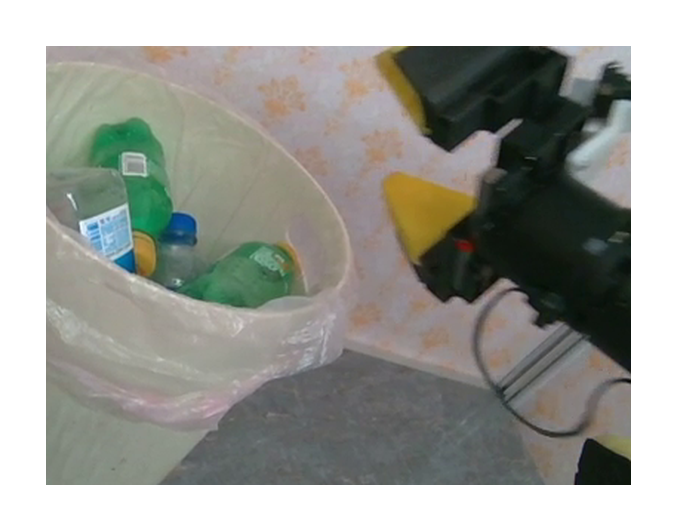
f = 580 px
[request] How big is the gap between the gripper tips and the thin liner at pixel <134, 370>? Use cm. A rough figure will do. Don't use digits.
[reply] Twenty-four centimetres.
